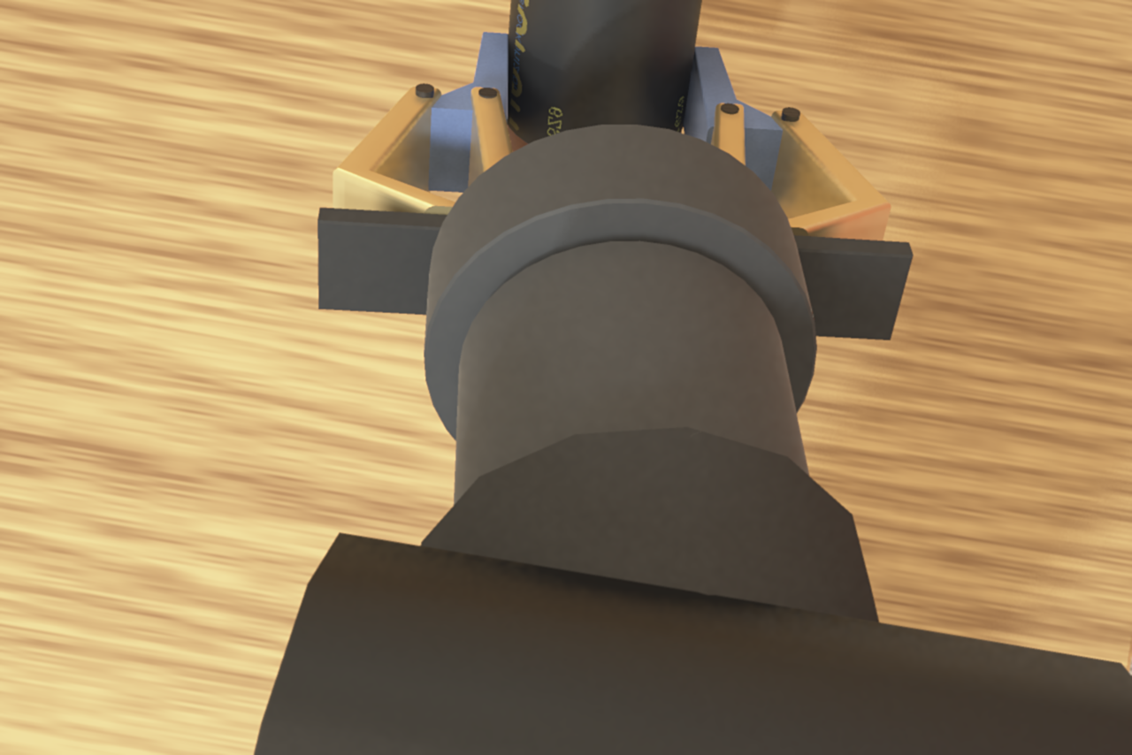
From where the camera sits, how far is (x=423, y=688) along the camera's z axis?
198 millimetres

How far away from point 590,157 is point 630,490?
9.6 centimetres

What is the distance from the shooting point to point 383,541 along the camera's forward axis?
0.232 metres

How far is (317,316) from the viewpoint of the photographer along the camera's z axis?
601mm

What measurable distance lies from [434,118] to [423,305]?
0.178ft

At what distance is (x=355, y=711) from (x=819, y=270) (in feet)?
0.632

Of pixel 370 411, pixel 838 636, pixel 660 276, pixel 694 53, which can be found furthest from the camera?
pixel 370 411

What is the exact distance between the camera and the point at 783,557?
245mm

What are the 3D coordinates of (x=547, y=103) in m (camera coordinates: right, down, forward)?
(-0.005, -0.069, 0.411)

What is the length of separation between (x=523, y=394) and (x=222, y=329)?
0.336m

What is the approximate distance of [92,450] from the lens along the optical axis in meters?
0.599

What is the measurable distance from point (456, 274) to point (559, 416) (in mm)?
55

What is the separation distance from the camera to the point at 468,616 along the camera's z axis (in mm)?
209

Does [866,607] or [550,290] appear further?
[550,290]

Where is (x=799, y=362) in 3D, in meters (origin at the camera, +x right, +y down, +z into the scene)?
(0.048, -0.003, 0.336)

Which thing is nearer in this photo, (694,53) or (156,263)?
(694,53)

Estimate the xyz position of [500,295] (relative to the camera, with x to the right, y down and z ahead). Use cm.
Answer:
(-1.3, -1.6, 31.6)

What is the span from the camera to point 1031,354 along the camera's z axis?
1.967 feet

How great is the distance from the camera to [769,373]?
0.301m

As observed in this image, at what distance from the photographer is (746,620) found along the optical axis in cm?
22.4

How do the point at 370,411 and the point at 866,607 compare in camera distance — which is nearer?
the point at 866,607

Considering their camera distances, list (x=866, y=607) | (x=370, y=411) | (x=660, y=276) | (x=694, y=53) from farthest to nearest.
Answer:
(x=370, y=411) → (x=694, y=53) → (x=660, y=276) → (x=866, y=607)
